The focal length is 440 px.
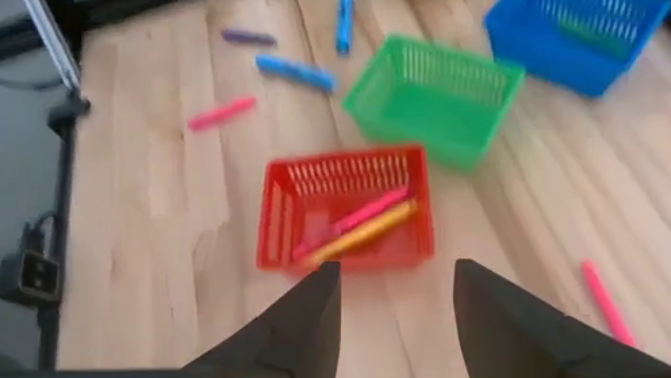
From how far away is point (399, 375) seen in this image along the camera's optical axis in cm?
35.9

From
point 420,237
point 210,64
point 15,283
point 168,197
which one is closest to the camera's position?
point 420,237

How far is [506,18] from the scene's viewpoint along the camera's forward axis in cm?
49.1

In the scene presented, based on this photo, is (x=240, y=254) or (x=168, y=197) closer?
(x=240, y=254)

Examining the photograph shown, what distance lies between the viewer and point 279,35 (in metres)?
0.610

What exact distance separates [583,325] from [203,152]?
1.666ft

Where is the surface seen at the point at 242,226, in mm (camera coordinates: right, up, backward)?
(-97, -40, -467)

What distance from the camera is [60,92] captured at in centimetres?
65.1

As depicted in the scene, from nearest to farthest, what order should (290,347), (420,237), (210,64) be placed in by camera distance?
(290,347), (420,237), (210,64)

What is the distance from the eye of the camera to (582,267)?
0.367 m

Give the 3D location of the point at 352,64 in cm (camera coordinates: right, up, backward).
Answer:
(2.2, 15.6, -55.3)

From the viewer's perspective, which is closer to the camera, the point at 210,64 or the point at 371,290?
the point at 371,290

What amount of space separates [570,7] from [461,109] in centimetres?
17.6

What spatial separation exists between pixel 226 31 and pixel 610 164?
515 mm

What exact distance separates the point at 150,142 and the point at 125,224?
11.2 cm

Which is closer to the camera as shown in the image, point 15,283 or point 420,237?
point 420,237

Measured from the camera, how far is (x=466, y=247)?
40.2cm

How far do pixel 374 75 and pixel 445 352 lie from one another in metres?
0.302

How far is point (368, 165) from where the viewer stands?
0.424m

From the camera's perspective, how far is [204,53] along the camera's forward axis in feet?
2.050

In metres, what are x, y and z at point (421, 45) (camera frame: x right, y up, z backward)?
(0.092, 0.152, -0.466)

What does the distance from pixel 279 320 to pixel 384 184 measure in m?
0.378

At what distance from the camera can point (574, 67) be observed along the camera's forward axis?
0.432 m
